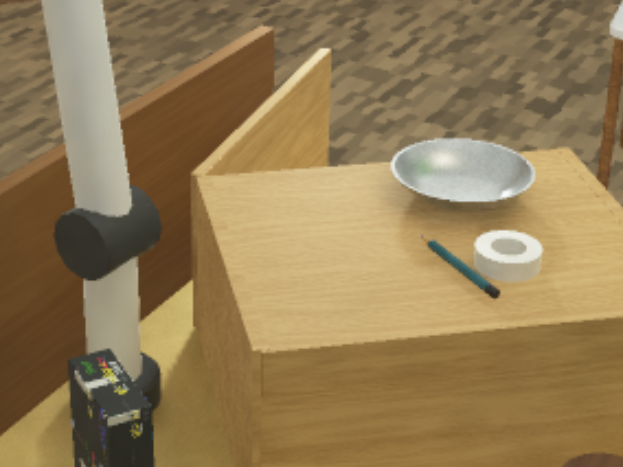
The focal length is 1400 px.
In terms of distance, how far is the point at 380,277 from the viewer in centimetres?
123.9

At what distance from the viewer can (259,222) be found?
4.341 feet

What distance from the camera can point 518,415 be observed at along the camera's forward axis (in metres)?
1.220

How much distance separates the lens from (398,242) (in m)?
1.296

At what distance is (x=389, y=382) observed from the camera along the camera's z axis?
1.173 m

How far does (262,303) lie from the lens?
3.924ft

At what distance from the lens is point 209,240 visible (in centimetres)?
134.1

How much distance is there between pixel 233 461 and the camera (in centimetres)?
130.1

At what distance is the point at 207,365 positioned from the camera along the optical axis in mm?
1440
